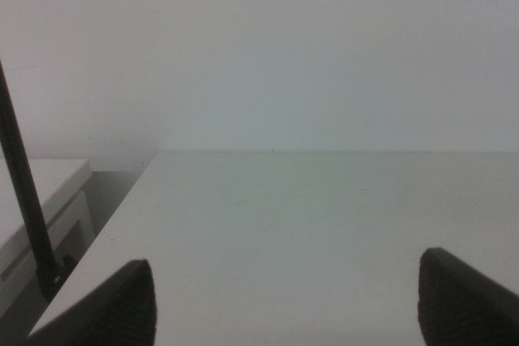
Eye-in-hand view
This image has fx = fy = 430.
Would a move to the left bring the gripper in line with the thin black rod @ column 12, row 153? Answer yes or no. yes
How far forward of the tool tip is the thin black rod @ column 12, row 153, along the tool axis in cm? A rough figure will do. Number only. 29
